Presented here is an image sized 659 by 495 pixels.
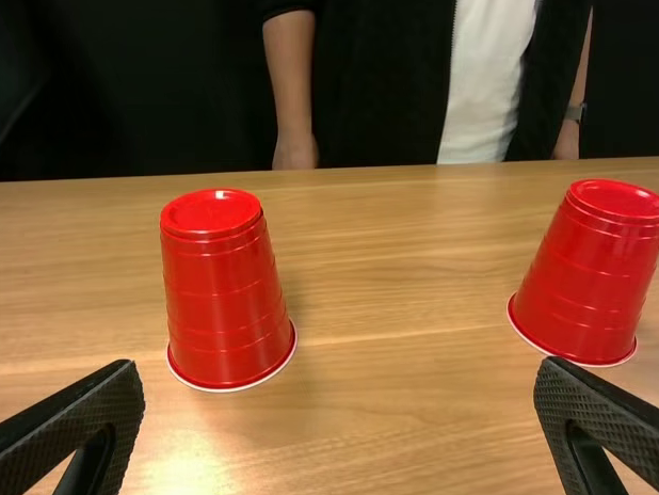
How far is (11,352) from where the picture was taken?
309 millimetres

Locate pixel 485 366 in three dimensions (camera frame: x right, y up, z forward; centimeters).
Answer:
(11.2, -8.6, 29.9)

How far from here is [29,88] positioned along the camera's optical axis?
58.0 cm

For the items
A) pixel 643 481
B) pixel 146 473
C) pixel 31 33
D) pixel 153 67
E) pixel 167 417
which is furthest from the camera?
pixel 153 67

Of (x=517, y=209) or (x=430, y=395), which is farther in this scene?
(x=517, y=209)

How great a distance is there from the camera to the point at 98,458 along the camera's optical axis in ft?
0.221

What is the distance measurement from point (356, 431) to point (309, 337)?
0.087m

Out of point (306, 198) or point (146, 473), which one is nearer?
point (146, 473)

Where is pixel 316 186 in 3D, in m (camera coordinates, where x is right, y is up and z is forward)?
(-0.018, 0.084, 0.569)

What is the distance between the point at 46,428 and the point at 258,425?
8.45 inches

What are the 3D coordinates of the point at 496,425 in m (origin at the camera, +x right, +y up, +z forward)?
(0.104, -0.111, 0.258)

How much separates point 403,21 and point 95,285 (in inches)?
19.65

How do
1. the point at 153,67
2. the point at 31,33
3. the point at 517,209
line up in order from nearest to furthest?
1. the point at 517,209
2. the point at 31,33
3. the point at 153,67

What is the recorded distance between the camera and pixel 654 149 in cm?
90.3

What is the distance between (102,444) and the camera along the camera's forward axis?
0.068m

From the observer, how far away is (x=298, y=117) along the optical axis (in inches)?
25.61

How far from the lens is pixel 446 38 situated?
0.573 metres

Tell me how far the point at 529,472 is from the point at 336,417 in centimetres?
11.4

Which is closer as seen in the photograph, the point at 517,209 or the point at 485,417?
the point at 485,417

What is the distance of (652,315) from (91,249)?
1.730ft

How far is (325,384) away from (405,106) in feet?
1.532

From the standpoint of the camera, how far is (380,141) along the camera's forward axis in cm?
64.7

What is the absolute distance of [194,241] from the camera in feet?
0.785
